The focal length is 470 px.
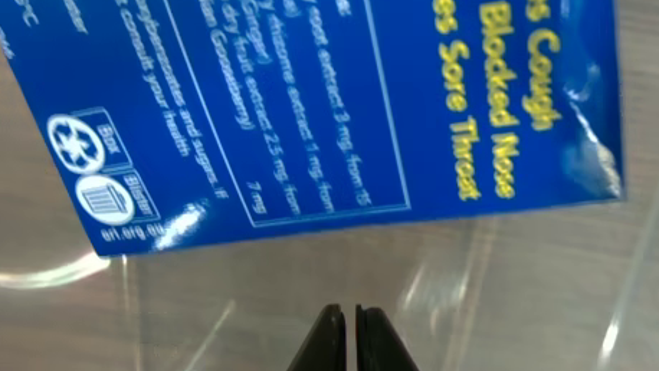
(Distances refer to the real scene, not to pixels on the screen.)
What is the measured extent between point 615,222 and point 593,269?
18 mm

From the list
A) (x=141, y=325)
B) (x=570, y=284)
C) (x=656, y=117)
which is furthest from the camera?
(x=141, y=325)

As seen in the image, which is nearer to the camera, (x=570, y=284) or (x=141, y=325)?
(x=570, y=284)

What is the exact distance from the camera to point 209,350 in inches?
6.90

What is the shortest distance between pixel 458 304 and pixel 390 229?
0.036 meters

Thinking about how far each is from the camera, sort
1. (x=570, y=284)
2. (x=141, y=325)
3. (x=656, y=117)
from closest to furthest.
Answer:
(x=656, y=117), (x=570, y=284), (x=141, y=325)

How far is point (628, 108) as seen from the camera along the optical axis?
0.418ft

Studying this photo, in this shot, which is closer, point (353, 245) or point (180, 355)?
point (353, 245)

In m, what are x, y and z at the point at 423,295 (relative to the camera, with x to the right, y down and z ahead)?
(0.032, 0.037, 0.158)

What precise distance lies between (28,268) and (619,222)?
7.77 inches

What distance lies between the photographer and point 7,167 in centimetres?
15.6

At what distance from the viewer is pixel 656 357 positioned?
0.158m

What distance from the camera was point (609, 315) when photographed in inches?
6.04

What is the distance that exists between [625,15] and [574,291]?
0.088 metres

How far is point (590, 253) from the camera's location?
0.146m

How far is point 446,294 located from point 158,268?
0.320 ft

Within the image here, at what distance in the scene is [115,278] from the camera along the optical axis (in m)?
0.167

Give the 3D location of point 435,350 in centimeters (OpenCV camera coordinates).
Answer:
(3.8, 5.8, 16.6)

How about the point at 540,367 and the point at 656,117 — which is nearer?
the point at 656,117

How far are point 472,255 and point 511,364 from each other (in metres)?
0.047

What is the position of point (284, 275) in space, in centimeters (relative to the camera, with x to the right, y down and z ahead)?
(-1.5, 3.0, 16.0)

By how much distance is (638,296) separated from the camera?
0.150 metres

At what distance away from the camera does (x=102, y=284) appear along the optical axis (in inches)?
6.65
